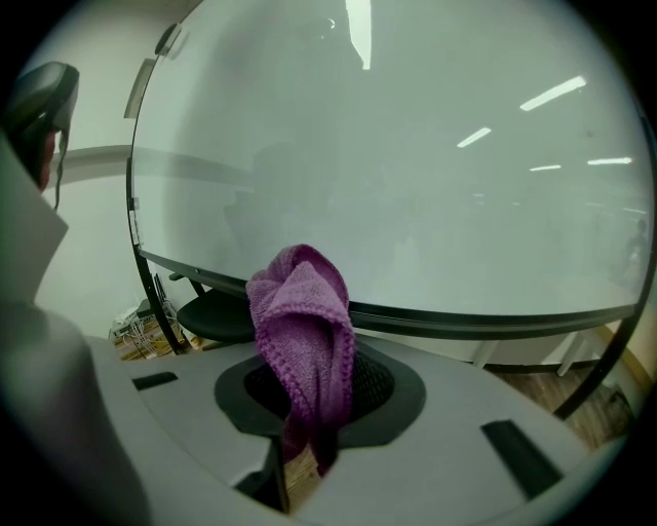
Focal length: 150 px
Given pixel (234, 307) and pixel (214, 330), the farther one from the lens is pixel (234, 307).
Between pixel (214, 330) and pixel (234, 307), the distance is 14 cm.
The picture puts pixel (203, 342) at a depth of 87 cm.
